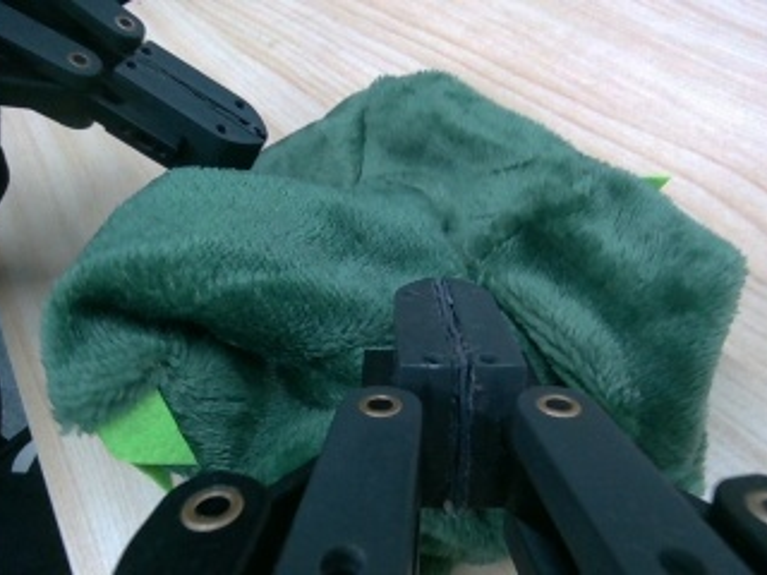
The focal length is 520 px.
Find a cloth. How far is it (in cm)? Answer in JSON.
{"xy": [221, 305], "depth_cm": 9.1}
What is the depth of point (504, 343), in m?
0.08
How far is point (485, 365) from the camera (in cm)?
7.4
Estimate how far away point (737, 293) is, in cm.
11.7
